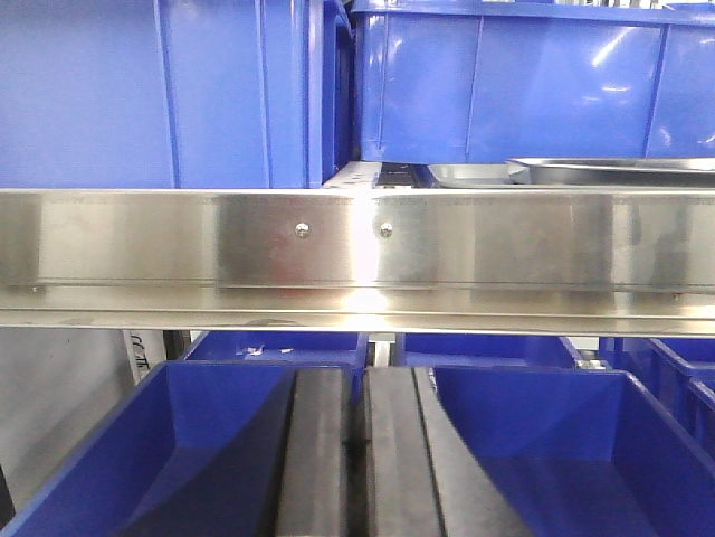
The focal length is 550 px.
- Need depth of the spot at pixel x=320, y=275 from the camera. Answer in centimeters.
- The spot at pixel x=320, y=275 sits about 36.5cm away.
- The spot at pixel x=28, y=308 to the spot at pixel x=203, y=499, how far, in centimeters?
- approx 36.6cm
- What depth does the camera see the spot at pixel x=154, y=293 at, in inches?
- The depth is 14.5in.
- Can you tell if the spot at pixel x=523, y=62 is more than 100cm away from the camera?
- no
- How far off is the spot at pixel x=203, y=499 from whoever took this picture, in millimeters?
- 72mm or so.
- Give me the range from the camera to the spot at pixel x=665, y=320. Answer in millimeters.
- The camera is 361mm from the spot at pixel x=665, y=320.
